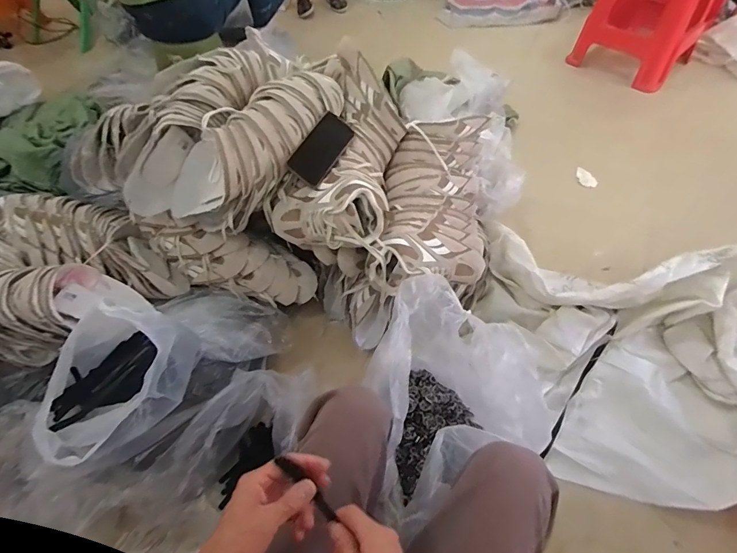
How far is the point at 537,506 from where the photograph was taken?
0.47 m

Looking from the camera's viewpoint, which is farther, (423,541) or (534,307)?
(534,307)

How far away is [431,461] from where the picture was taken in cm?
55.5

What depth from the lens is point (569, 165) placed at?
147.1 cm

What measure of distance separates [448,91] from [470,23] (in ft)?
3.23

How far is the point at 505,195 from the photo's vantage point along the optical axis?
3.866 feet

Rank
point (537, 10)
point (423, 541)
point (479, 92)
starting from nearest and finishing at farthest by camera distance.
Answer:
1. point (423, 541)
2. point (479, 92)
3. point (537, 10)

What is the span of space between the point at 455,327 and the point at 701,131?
1.56 meters

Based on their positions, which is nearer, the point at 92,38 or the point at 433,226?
the point at 433,226

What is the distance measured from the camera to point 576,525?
86.3cm

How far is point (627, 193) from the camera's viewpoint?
1387mm

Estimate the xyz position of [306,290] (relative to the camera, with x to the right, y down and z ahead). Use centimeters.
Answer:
(-15.5, 3.5, 102.5)

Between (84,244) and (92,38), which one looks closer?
(84,244)

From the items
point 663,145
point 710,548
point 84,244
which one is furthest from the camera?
point 663,145

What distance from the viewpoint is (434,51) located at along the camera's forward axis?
6.690ft

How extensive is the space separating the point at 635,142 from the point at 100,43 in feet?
8.30

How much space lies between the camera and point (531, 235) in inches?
50.45

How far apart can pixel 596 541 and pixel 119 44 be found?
9.060ft

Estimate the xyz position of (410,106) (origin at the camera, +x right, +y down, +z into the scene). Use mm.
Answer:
(150, -603, 1465)

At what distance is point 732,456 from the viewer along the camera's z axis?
82.5 centimetres

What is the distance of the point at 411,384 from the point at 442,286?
19.1 centimetres

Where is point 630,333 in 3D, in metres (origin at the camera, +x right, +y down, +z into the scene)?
(0.642, 0.140, 1.010)

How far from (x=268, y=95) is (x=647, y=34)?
166.0 cm
